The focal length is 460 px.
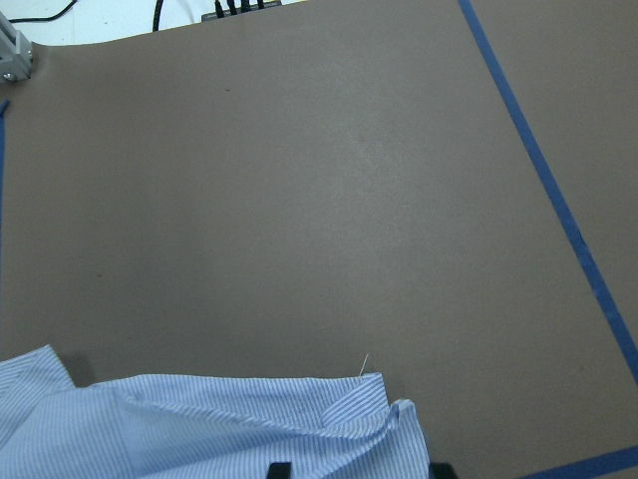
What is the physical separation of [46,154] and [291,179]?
193mm

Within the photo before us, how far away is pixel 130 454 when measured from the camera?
0.259m

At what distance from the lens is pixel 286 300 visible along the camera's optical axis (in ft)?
1.003

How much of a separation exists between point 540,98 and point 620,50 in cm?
8.7

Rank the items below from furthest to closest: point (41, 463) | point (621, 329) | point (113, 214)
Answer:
point (113, 214), point (621, 329), point (41, 463)

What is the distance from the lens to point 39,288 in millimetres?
315

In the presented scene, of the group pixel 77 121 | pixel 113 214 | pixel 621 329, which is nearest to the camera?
pixel 621 329

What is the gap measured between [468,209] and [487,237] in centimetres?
2.4

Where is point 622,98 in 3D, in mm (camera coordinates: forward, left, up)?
(356, -234, 108)

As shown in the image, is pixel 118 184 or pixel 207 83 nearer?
pixel 118 184

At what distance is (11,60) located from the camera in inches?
14.20

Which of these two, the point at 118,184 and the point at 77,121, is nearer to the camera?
the point at 118,184

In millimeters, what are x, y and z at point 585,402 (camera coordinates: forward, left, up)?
(274, -158, -98)

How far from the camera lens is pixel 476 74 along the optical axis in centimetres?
37.0

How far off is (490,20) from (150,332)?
1.203 feet

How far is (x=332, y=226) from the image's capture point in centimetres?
32.4

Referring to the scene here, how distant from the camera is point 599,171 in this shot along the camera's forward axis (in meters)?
0.333

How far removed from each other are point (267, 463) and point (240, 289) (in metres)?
0.109

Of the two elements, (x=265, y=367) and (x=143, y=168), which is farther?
(x=143, y=168)

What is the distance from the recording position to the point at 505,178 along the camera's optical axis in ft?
1.094

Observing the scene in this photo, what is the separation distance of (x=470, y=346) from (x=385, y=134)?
166 millimetres

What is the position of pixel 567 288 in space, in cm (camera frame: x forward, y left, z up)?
(30.1, -16.2, -3.3)

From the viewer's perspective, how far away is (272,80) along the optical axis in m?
0.376
